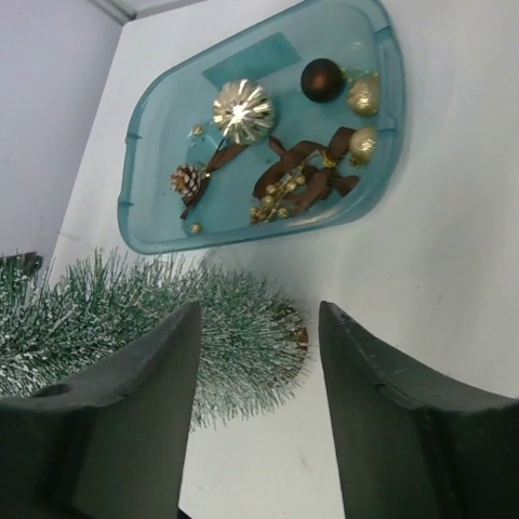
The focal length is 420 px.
From the camera's angle, does the gold ornament @ column 363, row 141 head right if it's pushed at the small pine cone @ column 186, row 178? -> no
Would the gold ornament @ column 363, row 141 be in the half of this photo touching the neighbouring image if the neighbour went on the left? -> no
Suppose the dark ball @ column 323, row 81 stays put and the small pine cone @ column 186, row 178 is blown toward it. Would the small pine cone @ column 186, row 178 drift to the right in the photo? -> yes
If this photo were rotated 180 degrees, which would then sit nearer the top edge, the dark ball @ column 323, row 81 or the small pine cone @ column 186, row 178? -> the small pine cone
